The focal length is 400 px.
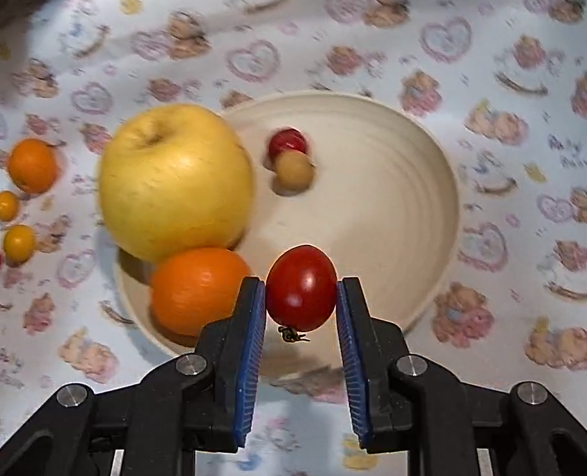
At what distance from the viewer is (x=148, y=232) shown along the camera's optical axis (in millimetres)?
177

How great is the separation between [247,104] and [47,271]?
197 millimetres

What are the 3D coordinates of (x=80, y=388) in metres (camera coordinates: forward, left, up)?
(0.072, 0.045, -0.034)

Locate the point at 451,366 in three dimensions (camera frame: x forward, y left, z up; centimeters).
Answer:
(16.9, -7.2, -6.2)

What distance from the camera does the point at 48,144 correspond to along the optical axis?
1.010ft

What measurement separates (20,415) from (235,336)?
21.0 centimetres

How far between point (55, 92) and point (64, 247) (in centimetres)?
12.3

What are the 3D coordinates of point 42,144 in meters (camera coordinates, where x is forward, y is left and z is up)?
(0.299, 0.226, 0.076)

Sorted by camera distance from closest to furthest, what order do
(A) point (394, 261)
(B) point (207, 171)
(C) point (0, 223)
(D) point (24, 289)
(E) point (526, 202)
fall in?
1. (B) point (207, 171)
2. (A) point (394, 261)
3. (E) point (526, 202)
4. (D) point (24, 289)
5. (C) point (0, 223)

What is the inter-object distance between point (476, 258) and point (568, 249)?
65 mm

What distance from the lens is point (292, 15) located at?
0.22 metres

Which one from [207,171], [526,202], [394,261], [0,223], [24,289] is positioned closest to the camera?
[207,171]

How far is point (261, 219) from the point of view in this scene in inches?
9.29

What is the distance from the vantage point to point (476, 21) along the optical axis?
212mm

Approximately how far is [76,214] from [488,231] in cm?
29.8

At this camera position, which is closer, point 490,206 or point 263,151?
point 490,206

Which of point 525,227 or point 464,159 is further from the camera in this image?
point 464,159

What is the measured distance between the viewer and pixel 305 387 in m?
0.18

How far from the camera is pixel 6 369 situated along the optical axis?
21.4 cm

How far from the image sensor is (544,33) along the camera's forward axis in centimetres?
20.3

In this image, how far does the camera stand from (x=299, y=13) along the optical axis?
218 mm

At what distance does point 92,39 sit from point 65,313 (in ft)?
0.62

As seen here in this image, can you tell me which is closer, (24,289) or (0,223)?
(24,289)
